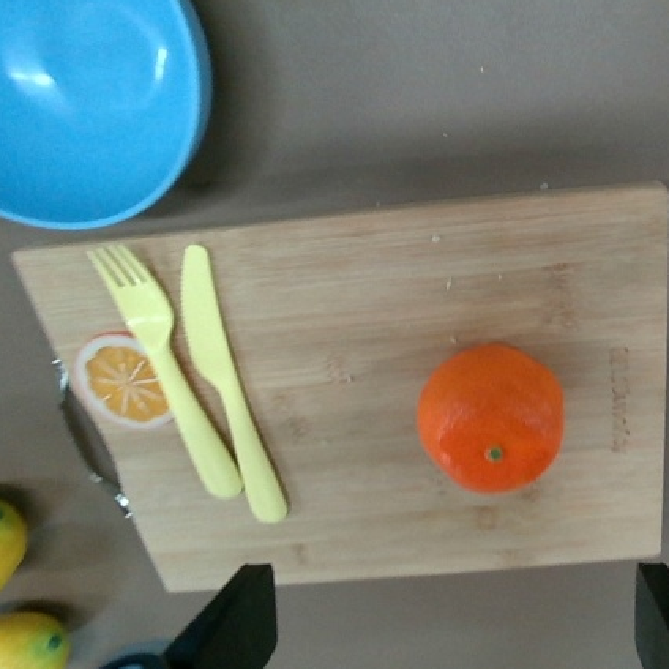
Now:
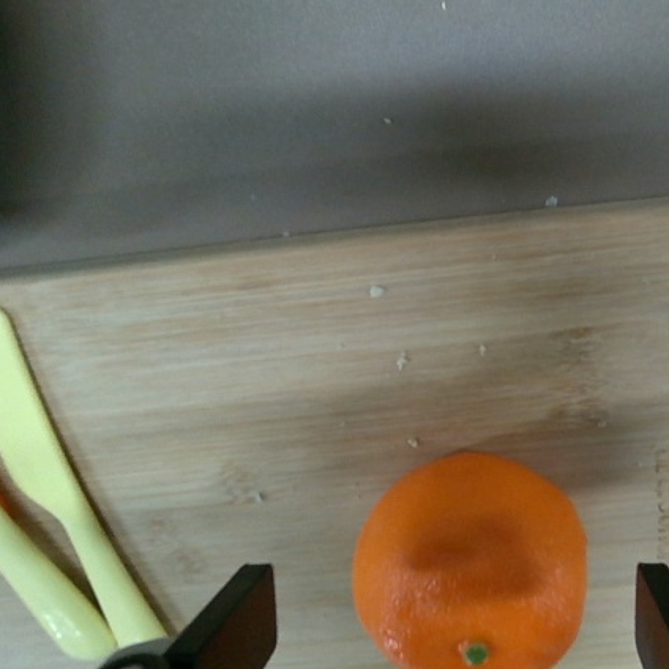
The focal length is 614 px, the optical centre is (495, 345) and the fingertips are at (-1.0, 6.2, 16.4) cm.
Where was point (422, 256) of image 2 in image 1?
[464, 217]
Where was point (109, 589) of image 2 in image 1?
[244, 446]
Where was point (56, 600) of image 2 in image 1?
[209, 453]
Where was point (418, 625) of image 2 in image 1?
[461, 437]
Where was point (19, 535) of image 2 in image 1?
[194, 404]
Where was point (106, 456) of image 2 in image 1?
[254, 348]
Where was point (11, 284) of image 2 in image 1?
[213, 231]
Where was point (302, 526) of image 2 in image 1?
[376, 400]
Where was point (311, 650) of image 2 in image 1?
[374, 499]
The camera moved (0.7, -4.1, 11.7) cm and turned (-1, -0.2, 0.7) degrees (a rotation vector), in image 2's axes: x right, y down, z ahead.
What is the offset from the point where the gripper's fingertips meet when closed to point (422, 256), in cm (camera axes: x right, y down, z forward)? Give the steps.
In image 1: (464, 217)
Lens distortion: small
With the camera's turn undone = (464, 217) rotated by (1, 0.2, -0.7) degrees = (464, 206)
Shift in y = 206 − 256 = -50 px
Pixels from centre = 206 − 345 = -139 px
Depth = (focal length × move down − pixels from centre × move ahead) / shift = (614 × (-4.1) − (-139) × 11.7) / (-50) = (-2517.4 − (-1626.3)) / (-50) = -891.1 / (-50) = 17.8 cm
Right of the camera = (x − centre x) × depth / focal length = (422 − 495) × 17.8 / 614 = -2.1 cm
Down from the camera = (y − centre y) × depth / focal length = (256 − 345) × 17.8 / 614 = -2.6 cm
Offset = (right, down, depth) − fingertips = (-2.1, -2.6, 17.8) − (-1.0, 6.2, 16.4) = (-1.1, -8.8, 1.4) cm
Between the fingers? no
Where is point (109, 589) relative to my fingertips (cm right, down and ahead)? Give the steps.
In image 1: (244, 446)
Lens distortion: small
With the camera's turn undone = (244, 446) rotated by (1, 0.2, -0.7) degrees = (248, 438)
Shift in y = 438 − 589 = -151 px
Pixels from centre = 438 − 345 = 93 px
Depth = (focal length × move down − pixels from centre × move ahead) / shift = (614 × (-4.1) − 93 × 11.7) / (-151) = (-2517.4 − 1088.1) / (-151) = -3605.5 / (-151) = 23.9 cm
Right of the camera ≈ -15.2 cm
Down from the camera ≈ 9.6 cm
Offset = (right, down, depth) − fingertips = (-15.2, 9.6, 23.9) − (-1.0, 6.2, 16.4) = (-14.2, 3.4, 7.5) cm
Between the fingers? no
